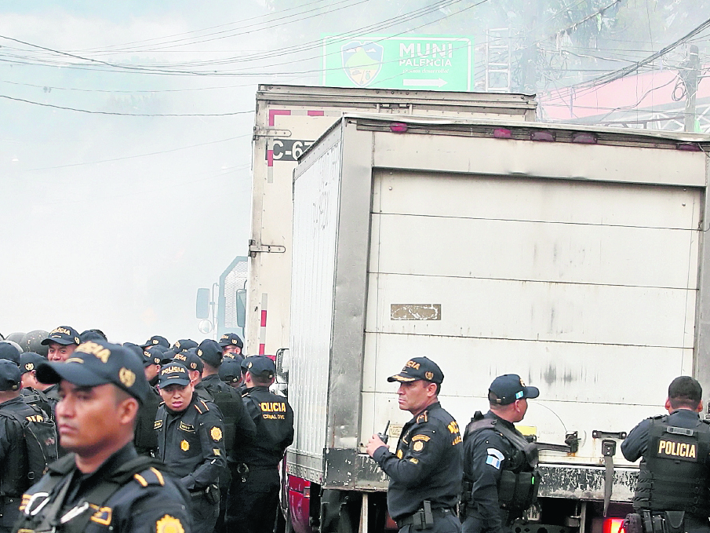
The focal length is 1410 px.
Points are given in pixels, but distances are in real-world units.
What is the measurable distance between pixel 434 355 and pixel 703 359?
181cm

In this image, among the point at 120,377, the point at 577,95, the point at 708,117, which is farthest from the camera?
the point at 577,95

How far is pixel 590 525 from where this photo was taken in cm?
924

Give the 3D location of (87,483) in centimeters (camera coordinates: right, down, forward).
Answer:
(-72, 59, 379)

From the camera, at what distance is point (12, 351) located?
31.1 ft

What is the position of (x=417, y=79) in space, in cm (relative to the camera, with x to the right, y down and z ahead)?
(292, -866, 6579)

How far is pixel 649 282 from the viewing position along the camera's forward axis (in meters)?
9.56

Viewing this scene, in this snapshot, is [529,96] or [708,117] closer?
[529,96]

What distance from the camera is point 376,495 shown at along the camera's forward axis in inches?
370

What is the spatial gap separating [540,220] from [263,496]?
3.05m

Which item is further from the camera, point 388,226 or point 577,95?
point 577,95

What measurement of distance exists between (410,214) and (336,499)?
6.59 feet

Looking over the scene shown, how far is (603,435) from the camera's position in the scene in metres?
9.39

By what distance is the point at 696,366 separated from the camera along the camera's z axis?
945 cm

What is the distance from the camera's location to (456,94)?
52.1 feet

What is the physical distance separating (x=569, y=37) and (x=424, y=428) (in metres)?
62.6

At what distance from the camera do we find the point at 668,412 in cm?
917

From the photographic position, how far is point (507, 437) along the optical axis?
8056 mm

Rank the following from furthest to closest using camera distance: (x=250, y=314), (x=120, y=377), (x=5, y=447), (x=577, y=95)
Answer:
(x=577, y=95), (x=250, y=314), (x=5, y=447), (x=120, y=377)

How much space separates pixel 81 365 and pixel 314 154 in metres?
7.06

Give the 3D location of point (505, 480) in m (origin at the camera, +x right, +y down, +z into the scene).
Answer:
(0.86, 1.22, 7.95)

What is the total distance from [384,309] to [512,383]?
1.54 m

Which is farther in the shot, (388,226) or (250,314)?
(250,314)
